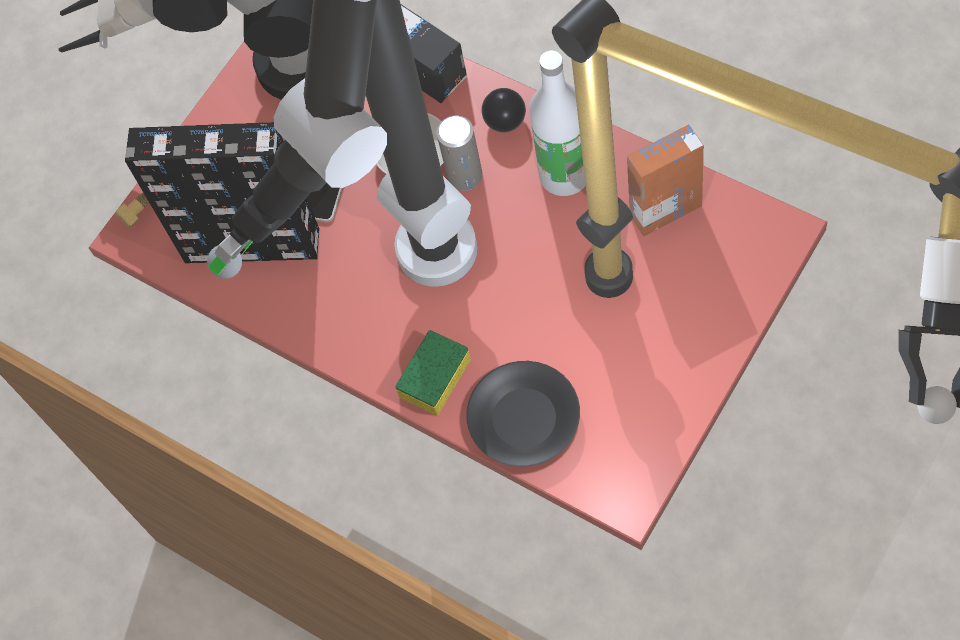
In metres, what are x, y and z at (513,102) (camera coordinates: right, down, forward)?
(0.050, -0.323, 2.461)

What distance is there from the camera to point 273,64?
2559 millimetres

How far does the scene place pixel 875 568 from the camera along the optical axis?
9.960 feet

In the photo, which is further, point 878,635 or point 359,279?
point 878,635

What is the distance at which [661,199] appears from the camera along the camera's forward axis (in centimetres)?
234.1

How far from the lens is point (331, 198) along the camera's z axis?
248.6 centimetres

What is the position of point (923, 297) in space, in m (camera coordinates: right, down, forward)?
(0.496, -0.025, 1.856)

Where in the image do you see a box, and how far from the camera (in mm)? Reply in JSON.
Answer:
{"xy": [665, 180], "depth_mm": 2299}

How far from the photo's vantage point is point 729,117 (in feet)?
11.385

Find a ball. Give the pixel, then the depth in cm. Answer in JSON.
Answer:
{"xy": [937, 405], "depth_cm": 185.3}

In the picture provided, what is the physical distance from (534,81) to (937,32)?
2.809 ft

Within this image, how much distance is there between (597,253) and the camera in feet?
7.512

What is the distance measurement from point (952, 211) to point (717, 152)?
1.616 metres

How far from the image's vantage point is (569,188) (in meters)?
2.437

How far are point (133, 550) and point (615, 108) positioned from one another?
1.342m

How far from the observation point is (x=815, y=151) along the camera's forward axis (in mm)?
3414

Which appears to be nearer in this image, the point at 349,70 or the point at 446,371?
the point at 349,70

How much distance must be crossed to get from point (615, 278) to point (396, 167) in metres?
0.383

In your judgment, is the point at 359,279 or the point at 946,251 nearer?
the point at 946,251
